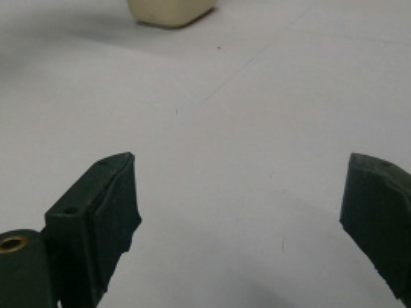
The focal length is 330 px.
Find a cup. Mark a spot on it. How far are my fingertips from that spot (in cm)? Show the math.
Where the fingertips would meet: pixel (239, 192), depth ≈ 11.2 cm
Cup: pixel (172, 5), depth ≈ 31.3 cm
Forward = object depth - fingertip depth = 31.3 - 11.2 = 20.1 cm
Right of the fingertips ≈ -4.7 cm
Down from the fingertips ≈ -16.4 cm
Distance = sqrt(forward^2 + right^2 + down^2) = sqrt(20.1^2 + (-4.7)^2 + (-16.4)^2) = 26.4 cm
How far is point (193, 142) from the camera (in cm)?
20.4
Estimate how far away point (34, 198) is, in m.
0.187
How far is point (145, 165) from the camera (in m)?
0.194
